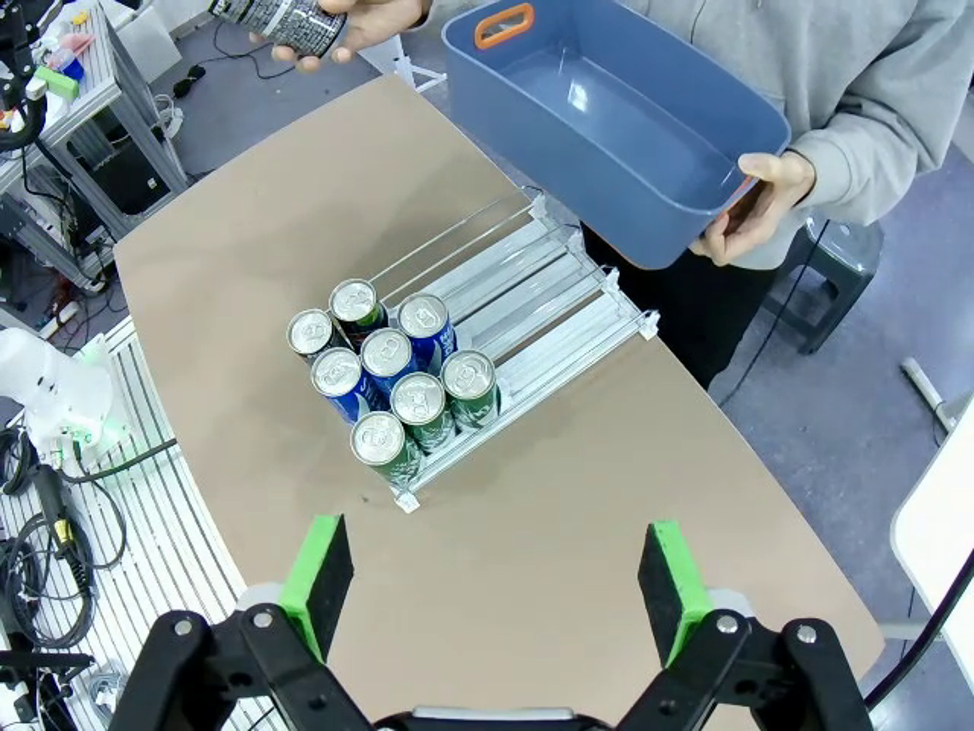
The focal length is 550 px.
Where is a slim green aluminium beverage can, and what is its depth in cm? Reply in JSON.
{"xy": [467, 376], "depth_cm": 51.7}
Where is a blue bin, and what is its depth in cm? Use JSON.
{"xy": [606, 107], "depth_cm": 50.8}
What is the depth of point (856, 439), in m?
1.487
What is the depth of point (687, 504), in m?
0.598
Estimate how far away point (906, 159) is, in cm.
39.4
